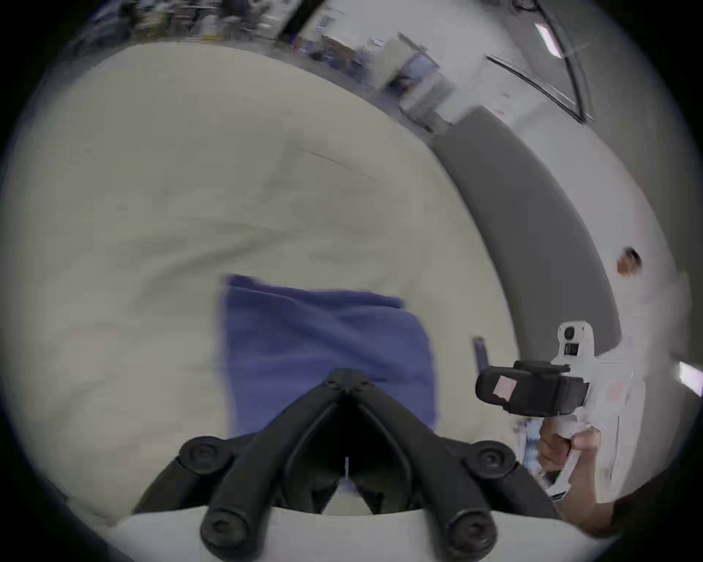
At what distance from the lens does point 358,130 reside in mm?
564

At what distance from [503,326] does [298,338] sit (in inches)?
30.00

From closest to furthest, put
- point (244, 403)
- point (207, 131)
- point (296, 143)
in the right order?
point (244, 403), point (207, 131), point (296, 143)

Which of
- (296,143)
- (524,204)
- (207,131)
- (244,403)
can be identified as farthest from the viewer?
(524,204)

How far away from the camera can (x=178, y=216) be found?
0.585 ft

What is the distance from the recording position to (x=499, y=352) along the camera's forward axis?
0.536m

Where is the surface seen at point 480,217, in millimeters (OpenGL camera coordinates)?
(653, 328, -896)

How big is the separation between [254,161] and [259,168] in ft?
0.060

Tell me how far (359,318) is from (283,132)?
390 millimetres

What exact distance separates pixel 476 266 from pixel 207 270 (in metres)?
0.770

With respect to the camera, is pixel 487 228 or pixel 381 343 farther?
pixel 487 228

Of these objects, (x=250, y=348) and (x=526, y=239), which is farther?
(x=526, y=239)

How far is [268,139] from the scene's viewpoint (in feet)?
1.006

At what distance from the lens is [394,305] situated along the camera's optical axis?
1.036ft

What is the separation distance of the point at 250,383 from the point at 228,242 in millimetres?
153

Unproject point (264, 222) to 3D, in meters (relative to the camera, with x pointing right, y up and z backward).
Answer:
(-0.111, 0.077, -0.246)

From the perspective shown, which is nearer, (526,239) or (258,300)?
(258,300)

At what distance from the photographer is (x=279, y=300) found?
0.215m

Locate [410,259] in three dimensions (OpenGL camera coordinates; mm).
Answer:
(120, 44, -406)

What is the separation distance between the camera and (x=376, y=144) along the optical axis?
0.584m

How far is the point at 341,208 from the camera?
34.3 cm

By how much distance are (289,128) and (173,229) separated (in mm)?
333

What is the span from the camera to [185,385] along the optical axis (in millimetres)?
131
